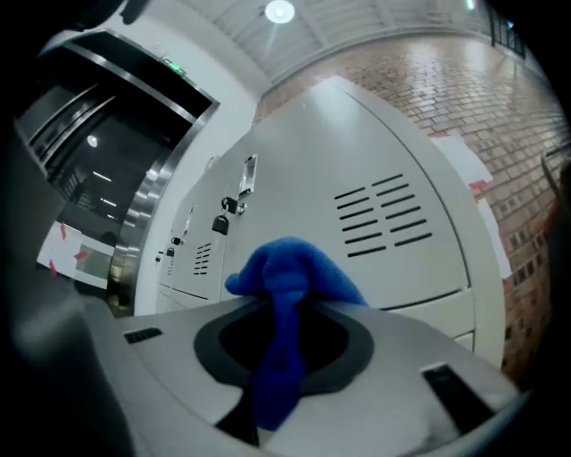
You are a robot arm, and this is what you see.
Operator: Camera-to-point at (230, 153) range?
Robot: 35 cm
Operator: is the point at (174, 206) more distant from the lens than the point at (352, 303)
Answer yes or no.
Robot: yes
Operator: Depth check: is the blue cloth located at (290, 267) in front of the point at (363, 148) from the camera's point of view? Answer yes or no.
Robot: yes
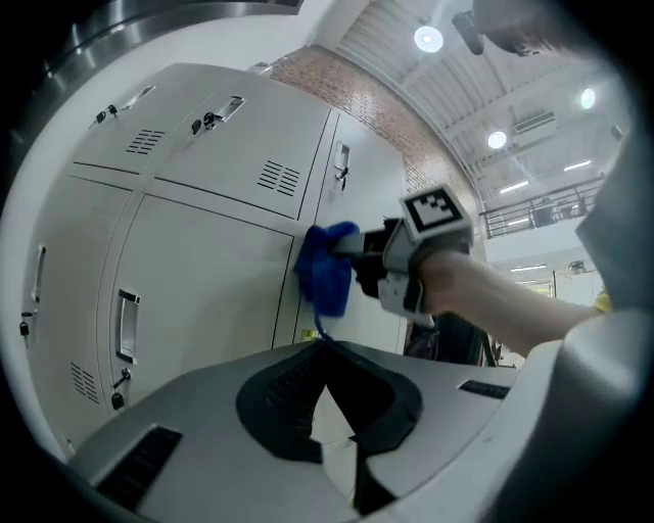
Operator: Camera-to-point at (401, 238) range?
Robot: 16 cm
Operator: is the cloth located at (325, 269) more distant from the lens than the point at (456, 167)
Answer yes or no.
Robot: no
Operator: Depth check: is the point at (345, 329) in front of the point at (224, 301) from the camera's point of view? Answer yes or no.
Robot: no
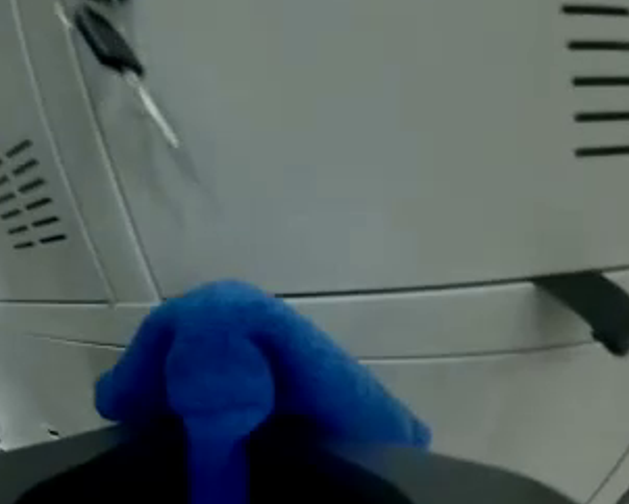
Operator: Camera-to-bunched blue cloth located at (248, 386) range?
Robot: 9 cm
Operator: is the point at (311, 246) more distant from the lens than the point at (205, 425)
Answer yes or no.
Robot: yes
Operator: Depth check: is the point at (178, 178) in front of the point at (240, 344) from the camera's point of view? Answer yes or no.
Robot: no
